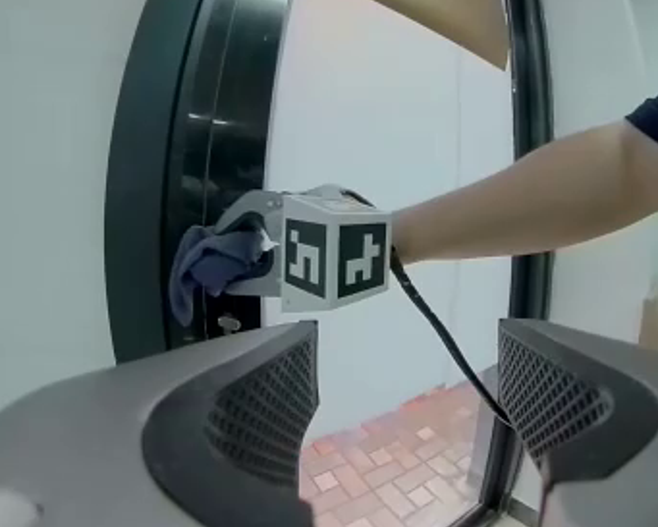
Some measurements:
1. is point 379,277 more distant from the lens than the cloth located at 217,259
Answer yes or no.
no
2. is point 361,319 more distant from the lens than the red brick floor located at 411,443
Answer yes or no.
no
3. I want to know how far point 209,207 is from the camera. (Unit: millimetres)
around 365 millimetres
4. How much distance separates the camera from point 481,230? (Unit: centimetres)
around 22.7 centimetres
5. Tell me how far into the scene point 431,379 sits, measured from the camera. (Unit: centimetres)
around 63.8 centimetres
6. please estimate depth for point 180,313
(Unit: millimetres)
around 314 millimetres
